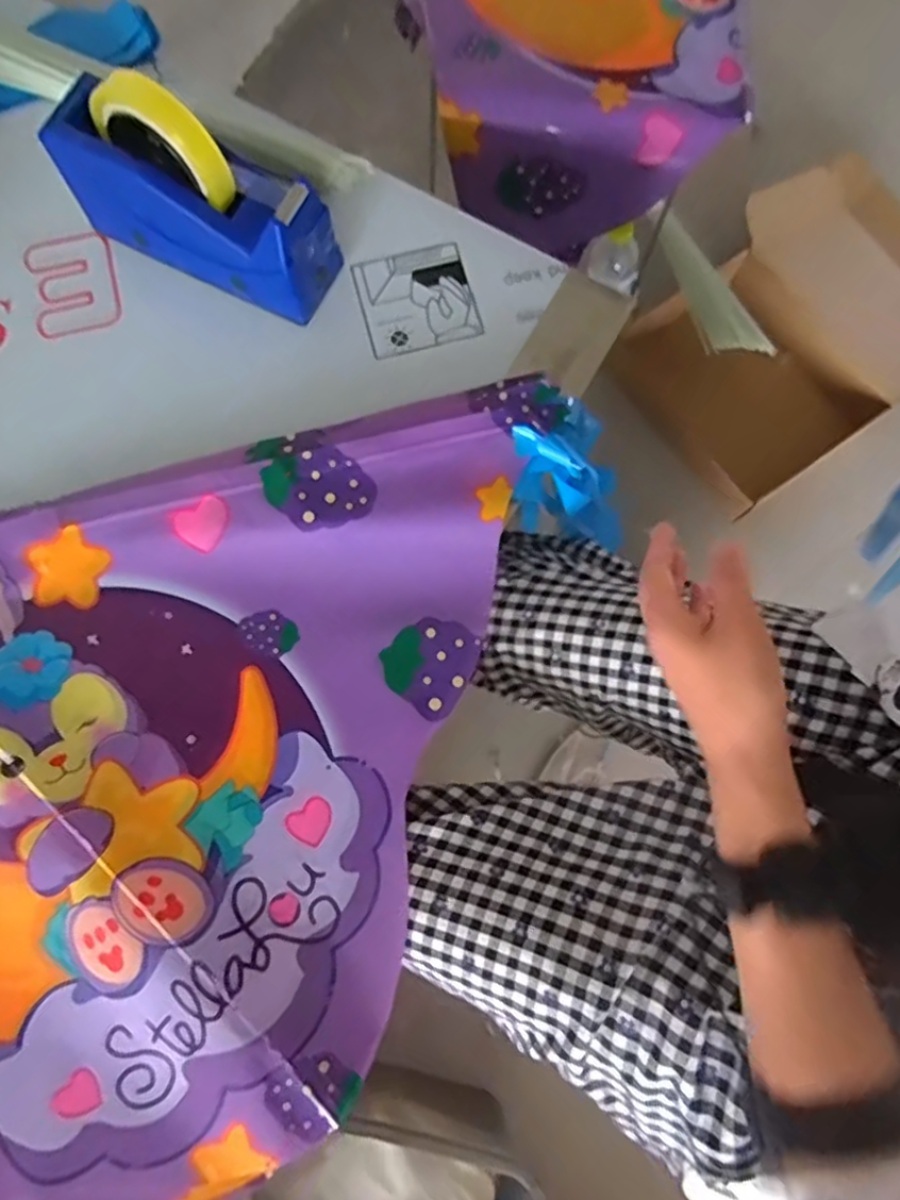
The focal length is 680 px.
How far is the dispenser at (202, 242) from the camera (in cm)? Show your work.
Edge pixels: (39, 129), (336, 276)
Physical span ~ 24.9 cm
Span in the image = sqrt((336 - 39)**2 + (276 - 129)**2) = 331 px
Distance from the camera = focal length * physical span / span in the image = 680 * 24.9 / 331 = 51.2 cm
